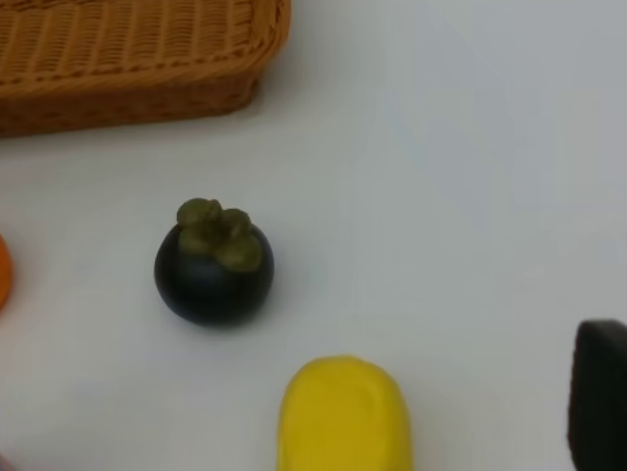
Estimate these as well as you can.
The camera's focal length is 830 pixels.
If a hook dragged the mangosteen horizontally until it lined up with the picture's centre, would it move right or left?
right
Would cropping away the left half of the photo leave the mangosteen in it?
no
